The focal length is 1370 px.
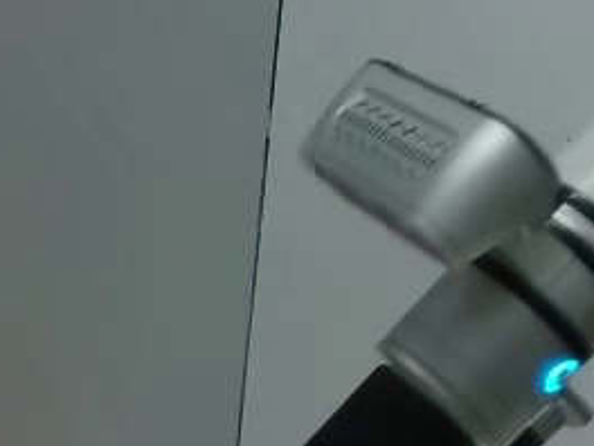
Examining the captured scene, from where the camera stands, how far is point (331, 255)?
3.364ft

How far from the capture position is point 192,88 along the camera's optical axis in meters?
0.942

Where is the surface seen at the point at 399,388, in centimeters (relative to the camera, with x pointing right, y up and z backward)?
(3.6, -5.8, -48.2)

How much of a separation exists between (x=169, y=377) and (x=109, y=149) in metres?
0.176

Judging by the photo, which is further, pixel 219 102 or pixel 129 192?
pixel 219 102

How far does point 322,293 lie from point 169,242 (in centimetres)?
15.2

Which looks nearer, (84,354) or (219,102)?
(84,354)

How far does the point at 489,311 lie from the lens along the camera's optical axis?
47.8cm

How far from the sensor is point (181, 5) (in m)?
0.920

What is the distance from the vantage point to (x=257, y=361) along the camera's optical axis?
1.033 meters

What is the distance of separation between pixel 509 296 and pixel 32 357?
0.382m

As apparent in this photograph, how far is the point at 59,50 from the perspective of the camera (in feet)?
2.597

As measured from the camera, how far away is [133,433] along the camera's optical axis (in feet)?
2.919

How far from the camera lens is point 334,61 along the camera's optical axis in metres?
1.044

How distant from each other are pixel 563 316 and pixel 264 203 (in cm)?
58.6

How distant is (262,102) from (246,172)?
59mm

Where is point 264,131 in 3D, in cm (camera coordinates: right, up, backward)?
(-2.5, 6.9, -104.7)

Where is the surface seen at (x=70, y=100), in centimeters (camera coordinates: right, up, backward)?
(-13.3, 7.3, -80.6)

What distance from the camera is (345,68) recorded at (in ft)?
3.409

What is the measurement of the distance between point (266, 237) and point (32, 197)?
0.982ft
